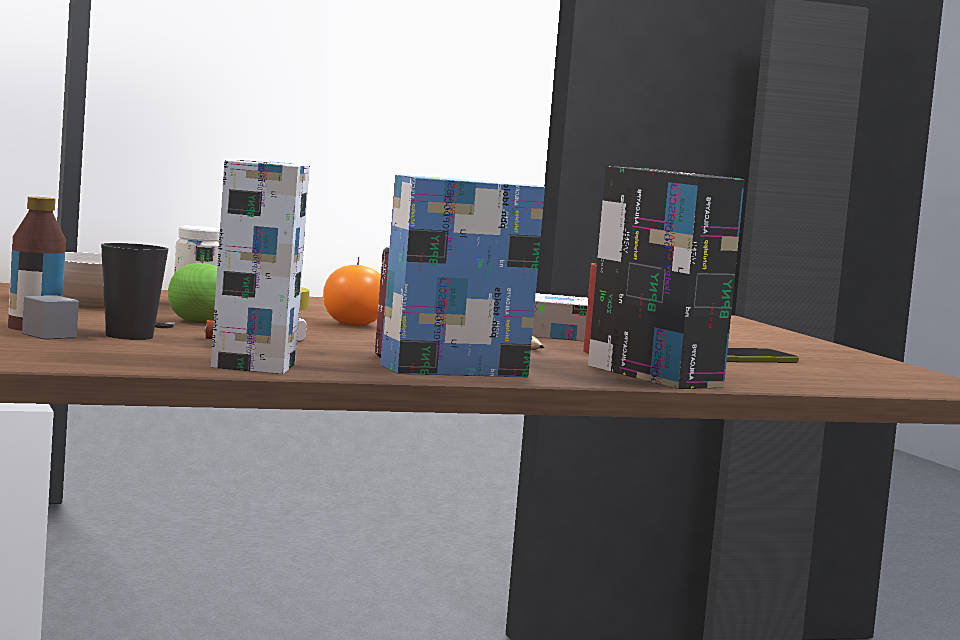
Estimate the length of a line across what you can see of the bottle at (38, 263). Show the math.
Real size ~ 5.6 cm
Opposite edges: (11, 262), (64, 265)
Size in pixels = sqrt((64 - 11)**2 + (265 - 262)**2) = 53 px
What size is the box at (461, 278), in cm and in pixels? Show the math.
Real size ~ 20.6 cm
Opposite edges: (454, 374), (470, 179)
Size in pixels = sqrt((470 - 454)**2 + (374 - 179)**2) = 196 px
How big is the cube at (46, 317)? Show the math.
Real size ~ 5.7 cm
Opposite edges: (23, 317), (77, 317)
Size in pixels = 77 - 23 = 54 px
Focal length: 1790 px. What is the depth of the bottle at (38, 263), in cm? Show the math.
Depth = focal length * real size / size in pixels = 1790 * 5.6 / 53 = 189.1 cm
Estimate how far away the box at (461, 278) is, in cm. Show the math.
Depth = focal length * real size / size in pixels = 1790 * 20.6 / 196 = 188.1 cm
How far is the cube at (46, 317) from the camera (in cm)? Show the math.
Depth = focal length * real size / size in pixels = 1790 * 5.7 / 54 = 188.9 cm
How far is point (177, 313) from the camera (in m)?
2.13
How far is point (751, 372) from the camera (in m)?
2.12
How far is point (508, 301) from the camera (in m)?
1.90
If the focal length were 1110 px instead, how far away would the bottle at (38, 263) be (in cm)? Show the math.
Depth = focal length * real size / size in pixels = 1110 * 5.6 / 53 = 117.3 cm
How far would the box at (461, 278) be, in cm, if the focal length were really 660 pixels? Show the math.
Depth = focal length * real size / size in pixels = 660 * 20.6 / 196 = 69.4 cm
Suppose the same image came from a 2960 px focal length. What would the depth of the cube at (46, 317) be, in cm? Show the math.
Depth = focal length * real size / size in pixels = 2960 * 5.7 / 54 = 312.4 cm
